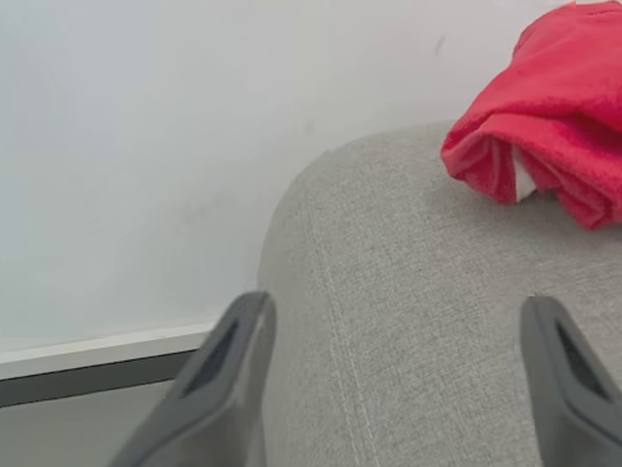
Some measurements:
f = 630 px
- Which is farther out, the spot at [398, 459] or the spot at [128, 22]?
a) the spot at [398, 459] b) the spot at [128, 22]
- b
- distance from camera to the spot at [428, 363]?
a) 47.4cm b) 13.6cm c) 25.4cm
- c
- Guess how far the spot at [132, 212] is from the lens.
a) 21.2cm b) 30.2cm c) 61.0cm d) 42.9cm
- c
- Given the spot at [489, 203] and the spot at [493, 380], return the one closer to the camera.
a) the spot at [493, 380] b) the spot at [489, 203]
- a
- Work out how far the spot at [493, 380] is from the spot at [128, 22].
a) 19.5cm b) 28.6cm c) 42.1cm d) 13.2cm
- c
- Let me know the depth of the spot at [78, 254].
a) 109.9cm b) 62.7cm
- b
